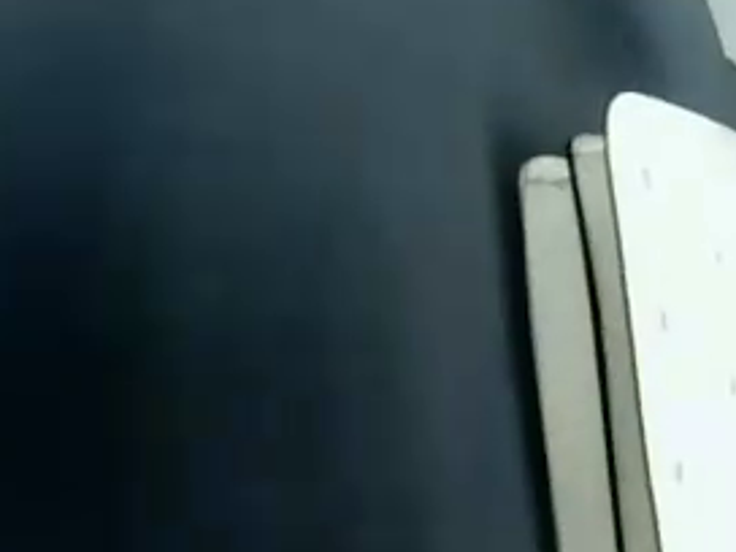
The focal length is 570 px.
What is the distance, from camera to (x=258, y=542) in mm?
140

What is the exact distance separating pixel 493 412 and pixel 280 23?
0.511ft

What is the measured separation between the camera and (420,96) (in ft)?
0.693

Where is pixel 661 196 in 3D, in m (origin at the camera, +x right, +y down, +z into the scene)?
(0.093, -0.029, 0.168)

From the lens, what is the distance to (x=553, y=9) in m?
0.273

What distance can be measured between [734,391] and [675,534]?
57 mm

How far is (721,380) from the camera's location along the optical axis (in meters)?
0.156

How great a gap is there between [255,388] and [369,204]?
0.069 meters

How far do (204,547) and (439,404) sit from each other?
0.085m

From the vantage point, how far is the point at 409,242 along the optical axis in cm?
19.0

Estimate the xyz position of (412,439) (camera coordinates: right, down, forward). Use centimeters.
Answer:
(1.3, 4.9, 16.9)

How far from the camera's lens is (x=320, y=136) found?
18.5 cm

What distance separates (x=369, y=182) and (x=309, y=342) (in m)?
0.057

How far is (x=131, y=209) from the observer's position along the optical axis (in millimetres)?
151

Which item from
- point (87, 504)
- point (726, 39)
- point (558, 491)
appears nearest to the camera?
point (87, 504)

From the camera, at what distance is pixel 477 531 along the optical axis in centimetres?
16.9

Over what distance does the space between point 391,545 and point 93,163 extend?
13.9cm

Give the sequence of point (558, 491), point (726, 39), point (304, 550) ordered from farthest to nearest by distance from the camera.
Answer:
point (726, 39) → point (558, 491) → point (304, 550)

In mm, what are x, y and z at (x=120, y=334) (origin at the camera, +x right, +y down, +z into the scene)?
(-66, 12, 141)

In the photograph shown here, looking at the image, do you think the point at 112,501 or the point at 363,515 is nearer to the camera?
the point at 112,501

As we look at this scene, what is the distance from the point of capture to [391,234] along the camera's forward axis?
18.8 centimetres

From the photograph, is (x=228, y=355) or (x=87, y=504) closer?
(x=87, y=504)

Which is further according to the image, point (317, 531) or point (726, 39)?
point (726, 39)
